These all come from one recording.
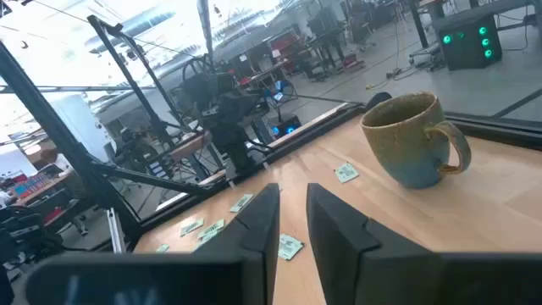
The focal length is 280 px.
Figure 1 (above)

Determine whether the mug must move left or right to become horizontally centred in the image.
left
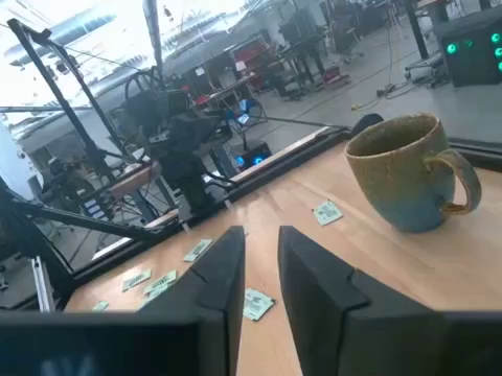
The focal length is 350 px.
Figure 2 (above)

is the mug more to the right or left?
right
